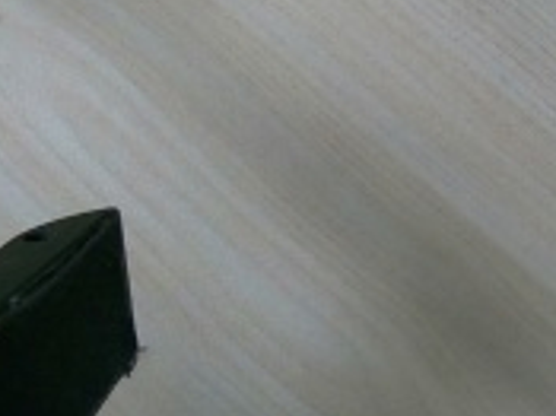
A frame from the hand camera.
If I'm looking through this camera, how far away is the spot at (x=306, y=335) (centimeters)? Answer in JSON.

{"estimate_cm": 17.5}

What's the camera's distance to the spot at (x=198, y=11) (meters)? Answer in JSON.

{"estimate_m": 0.177}

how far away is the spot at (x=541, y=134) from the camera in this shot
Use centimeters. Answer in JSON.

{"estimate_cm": 16.0}

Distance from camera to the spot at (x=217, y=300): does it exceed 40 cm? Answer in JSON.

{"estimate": false}

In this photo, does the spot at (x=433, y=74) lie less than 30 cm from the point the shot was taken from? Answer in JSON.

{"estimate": true}

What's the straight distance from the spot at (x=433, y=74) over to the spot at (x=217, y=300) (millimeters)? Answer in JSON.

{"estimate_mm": 78}

